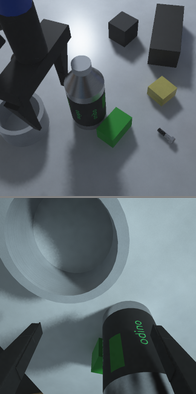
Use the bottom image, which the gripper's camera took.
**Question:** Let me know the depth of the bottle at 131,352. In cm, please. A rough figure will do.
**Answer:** 12

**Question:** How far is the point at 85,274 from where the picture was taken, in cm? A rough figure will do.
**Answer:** 16

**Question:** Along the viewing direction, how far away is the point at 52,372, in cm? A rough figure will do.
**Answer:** 26

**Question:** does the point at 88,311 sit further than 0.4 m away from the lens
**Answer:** no

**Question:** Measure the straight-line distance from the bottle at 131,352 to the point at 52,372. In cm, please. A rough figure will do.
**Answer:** 20

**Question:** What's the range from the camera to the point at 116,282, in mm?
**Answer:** 167

